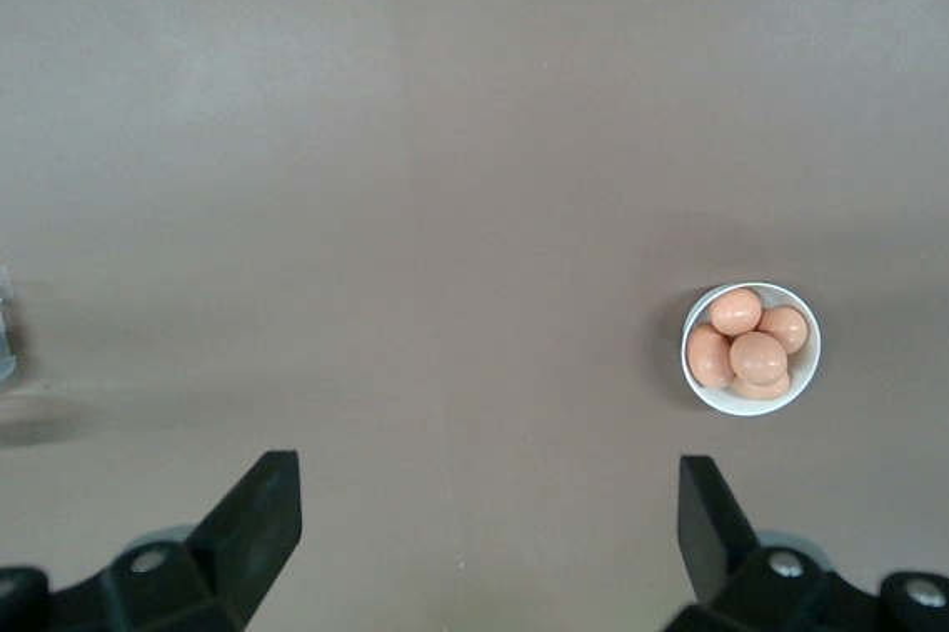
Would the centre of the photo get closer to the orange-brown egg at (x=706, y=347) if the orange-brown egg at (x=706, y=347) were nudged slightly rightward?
No.
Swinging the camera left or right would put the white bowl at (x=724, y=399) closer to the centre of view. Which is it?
Right.
